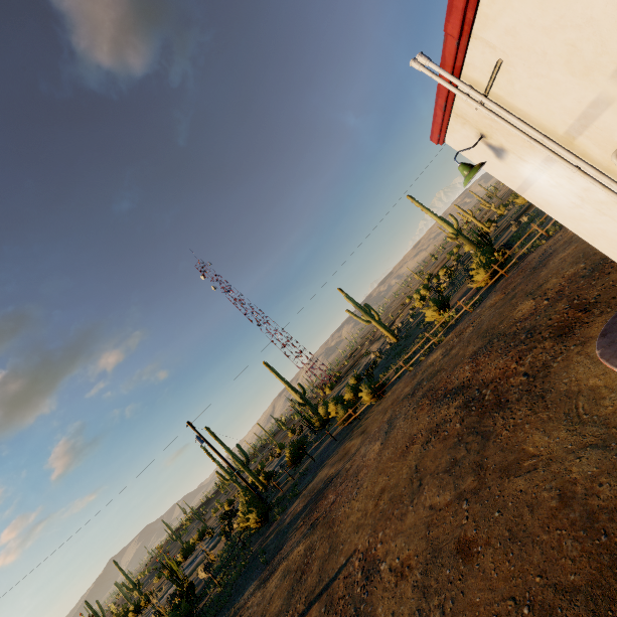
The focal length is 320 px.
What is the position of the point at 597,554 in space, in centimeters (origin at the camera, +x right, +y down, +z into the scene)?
(330, 280, 367)

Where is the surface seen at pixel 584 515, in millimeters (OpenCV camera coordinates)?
(3525, 2648, 4114)

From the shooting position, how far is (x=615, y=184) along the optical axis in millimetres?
3625

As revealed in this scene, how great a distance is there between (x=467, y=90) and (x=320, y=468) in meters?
20.7

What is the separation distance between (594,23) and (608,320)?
6323mm

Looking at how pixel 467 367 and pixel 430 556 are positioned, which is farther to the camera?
pixel 467 367

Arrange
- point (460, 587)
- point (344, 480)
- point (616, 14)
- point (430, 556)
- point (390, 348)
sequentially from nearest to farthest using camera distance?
point (616, 14), point (460, 587), point (430, 556), point (344, 480), point (390, 348)

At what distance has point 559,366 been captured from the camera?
6924 mm

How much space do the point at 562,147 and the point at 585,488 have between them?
4.43 metres

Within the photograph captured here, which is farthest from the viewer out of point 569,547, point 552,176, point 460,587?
point 460,587

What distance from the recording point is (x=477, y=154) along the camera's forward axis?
18.4 feet

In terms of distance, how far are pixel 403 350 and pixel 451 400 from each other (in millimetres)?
17953

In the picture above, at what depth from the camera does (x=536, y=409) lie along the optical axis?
645 cm

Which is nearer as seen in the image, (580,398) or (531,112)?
(531,112)

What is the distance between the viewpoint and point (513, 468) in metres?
5.81

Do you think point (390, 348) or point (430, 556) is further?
point (390, 348)

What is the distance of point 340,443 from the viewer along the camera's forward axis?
21049mm

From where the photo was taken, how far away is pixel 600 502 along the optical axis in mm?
4076

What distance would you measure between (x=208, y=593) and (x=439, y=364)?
742 inches

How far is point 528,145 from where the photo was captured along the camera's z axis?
4327 millimetres

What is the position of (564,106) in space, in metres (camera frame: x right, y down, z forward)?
(2.62, -2.07, 3.31)

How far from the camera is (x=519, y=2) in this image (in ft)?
8.76

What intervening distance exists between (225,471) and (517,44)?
4737 cm
